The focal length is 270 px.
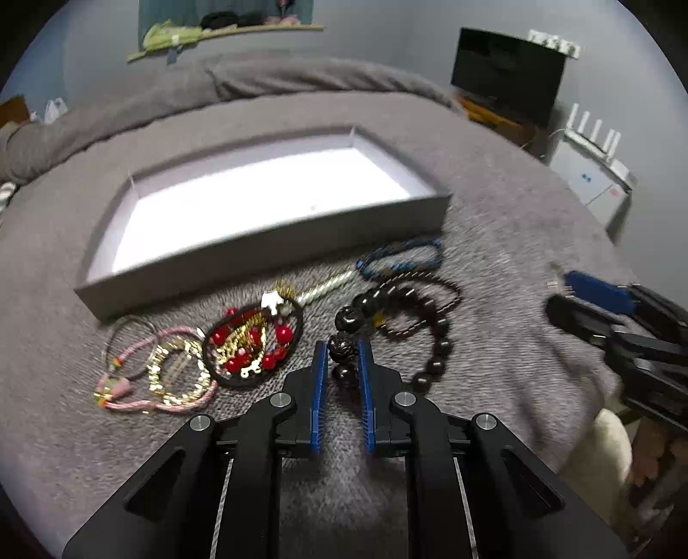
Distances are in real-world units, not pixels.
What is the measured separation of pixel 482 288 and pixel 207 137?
46.6 centimetres

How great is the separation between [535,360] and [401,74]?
0.896 m

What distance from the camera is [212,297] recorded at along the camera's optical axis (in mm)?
155

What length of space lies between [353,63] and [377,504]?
0.945m

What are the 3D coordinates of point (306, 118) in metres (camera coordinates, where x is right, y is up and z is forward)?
(-0.070, 0.315, 0.430)

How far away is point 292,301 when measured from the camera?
15.4 centimetres

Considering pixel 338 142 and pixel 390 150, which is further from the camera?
pixel 338 142

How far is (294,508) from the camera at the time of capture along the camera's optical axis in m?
0.099

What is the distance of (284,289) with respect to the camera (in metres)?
0.164

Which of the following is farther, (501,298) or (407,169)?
(407,169)

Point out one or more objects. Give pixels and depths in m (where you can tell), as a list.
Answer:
- pearl strand (327,286)
- shallow grey box (267,253): 0.160 m
- dark wooden bead bracelet (438,348)
- thin dark red bead string (421,300)
- blue beaded bracelet (399,256)

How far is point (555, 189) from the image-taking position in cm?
34.4

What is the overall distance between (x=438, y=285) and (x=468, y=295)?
27 mm

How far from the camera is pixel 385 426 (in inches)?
2.76

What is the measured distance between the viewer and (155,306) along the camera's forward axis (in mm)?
147

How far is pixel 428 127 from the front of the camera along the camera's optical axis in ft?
1.444

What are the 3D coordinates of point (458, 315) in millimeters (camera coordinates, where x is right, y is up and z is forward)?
(83, -23, 178)

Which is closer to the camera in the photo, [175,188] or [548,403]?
[548,403]
